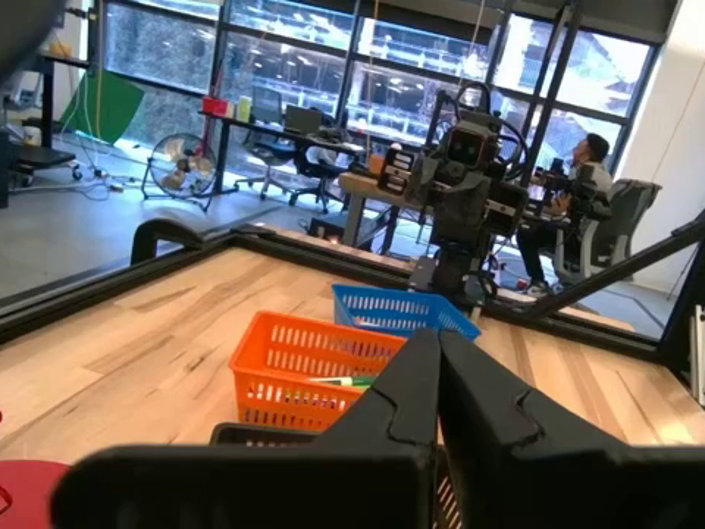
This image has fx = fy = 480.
- sensor-to-spot at [268, 182] distance: 4.2 meters
- the spot at [284, 428] range from camera: 0.4 meters
- sensor-to-spot at [140, 281] distance: 0.6 meters
